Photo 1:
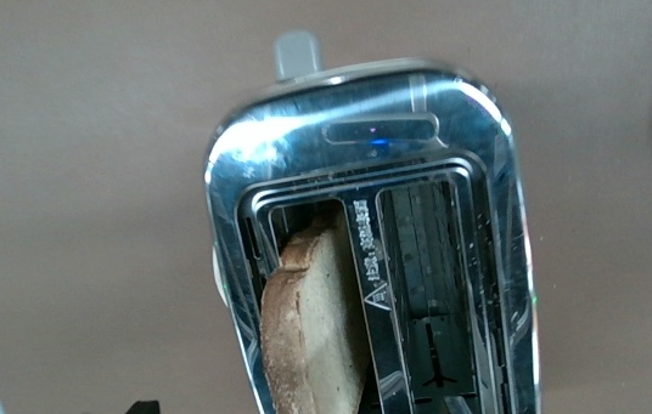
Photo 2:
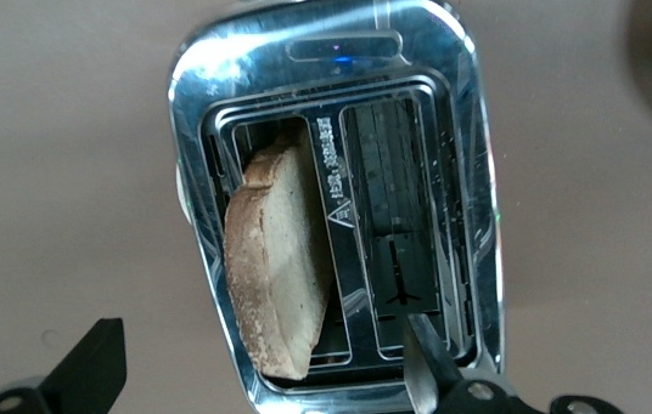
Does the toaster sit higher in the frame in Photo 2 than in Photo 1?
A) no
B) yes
B

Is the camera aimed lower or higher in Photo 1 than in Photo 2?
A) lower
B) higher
B

